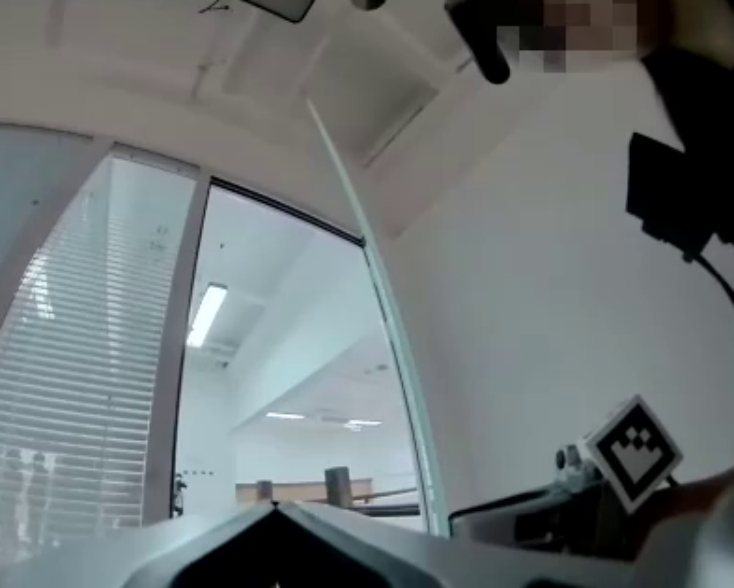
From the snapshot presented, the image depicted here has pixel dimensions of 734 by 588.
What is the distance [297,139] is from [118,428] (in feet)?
7.16

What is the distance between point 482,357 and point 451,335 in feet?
0.67

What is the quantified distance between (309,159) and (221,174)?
86.1cm

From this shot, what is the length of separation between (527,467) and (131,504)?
4.164 ft

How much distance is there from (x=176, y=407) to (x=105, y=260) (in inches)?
18.13

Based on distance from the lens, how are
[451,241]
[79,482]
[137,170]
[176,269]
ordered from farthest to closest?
1. [451,241]
2. [137,170]
3. [176,269]
4. [79,482]

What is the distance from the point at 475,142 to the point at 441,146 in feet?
1.11

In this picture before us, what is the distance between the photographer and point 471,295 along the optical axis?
1.40 meters

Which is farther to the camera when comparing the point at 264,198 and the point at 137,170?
the point at 264,198

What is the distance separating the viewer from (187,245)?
772mm

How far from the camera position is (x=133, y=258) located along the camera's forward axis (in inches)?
24.27

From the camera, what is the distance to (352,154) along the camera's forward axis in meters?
2.68

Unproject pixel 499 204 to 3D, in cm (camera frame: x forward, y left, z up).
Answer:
(142.1, -65.0, 44.5)

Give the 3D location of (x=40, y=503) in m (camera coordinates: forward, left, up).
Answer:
(0.178, 0.546, -0.338)

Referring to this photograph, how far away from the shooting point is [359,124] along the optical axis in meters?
2.48

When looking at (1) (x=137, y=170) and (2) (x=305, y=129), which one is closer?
(1) (x=137, y=170)

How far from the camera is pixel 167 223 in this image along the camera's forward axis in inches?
30.40

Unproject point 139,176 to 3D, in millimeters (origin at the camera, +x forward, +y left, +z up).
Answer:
(815, 781, 488)

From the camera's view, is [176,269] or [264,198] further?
[264,198]

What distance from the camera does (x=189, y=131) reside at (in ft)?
3.89

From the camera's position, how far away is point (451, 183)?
1709mm

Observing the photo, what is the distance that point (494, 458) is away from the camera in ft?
3.41

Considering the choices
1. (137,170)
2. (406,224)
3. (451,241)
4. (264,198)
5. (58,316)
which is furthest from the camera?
(406,224)
